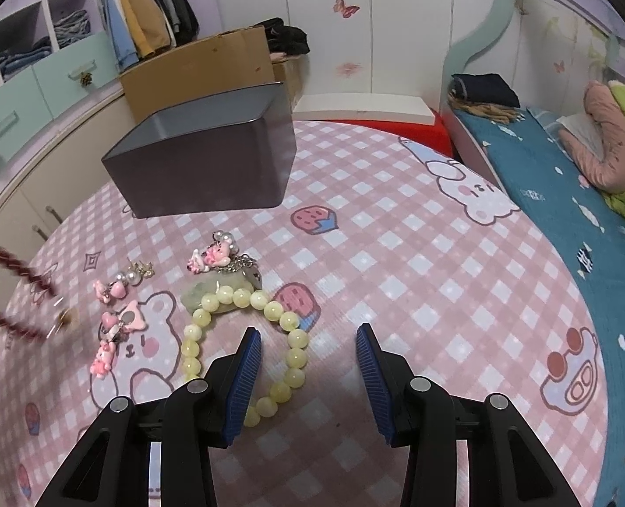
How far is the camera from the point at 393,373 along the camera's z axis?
0.274 ft

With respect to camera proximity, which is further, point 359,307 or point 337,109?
point 337,109

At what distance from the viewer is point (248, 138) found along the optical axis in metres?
0.149

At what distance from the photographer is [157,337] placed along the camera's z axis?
134 mm

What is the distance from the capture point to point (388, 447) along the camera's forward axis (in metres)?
0.090

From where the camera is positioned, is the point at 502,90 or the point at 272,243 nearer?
the point at 272,243

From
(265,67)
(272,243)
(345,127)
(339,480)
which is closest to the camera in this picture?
(339,480)

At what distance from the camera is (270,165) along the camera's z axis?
6.68 inches

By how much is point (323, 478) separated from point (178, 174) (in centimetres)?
20.1

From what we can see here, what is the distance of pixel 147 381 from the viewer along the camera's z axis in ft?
0.383

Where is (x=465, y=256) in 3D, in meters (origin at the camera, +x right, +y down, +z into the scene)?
(0.095, 0.001, 0.149)

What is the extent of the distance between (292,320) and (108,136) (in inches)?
37.84

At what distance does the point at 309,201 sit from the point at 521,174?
2.843 feet

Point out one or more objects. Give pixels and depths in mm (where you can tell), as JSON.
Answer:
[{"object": "grey box", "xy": [206, 154], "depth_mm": 158}, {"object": "yellow bracelet", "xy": [241, 303]}, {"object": "pink checked tabletop", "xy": [398, 250], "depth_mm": 157}, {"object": "bed", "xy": [552, 189]}]

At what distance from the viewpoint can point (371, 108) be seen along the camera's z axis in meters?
1.079

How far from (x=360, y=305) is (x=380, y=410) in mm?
65

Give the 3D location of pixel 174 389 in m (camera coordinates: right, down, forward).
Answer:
(-0.071, 0.069, 0.114)

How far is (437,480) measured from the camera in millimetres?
39
